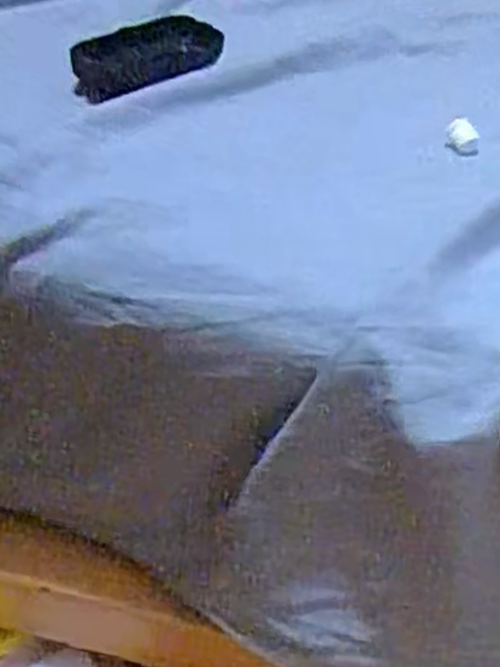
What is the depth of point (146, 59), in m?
0.586
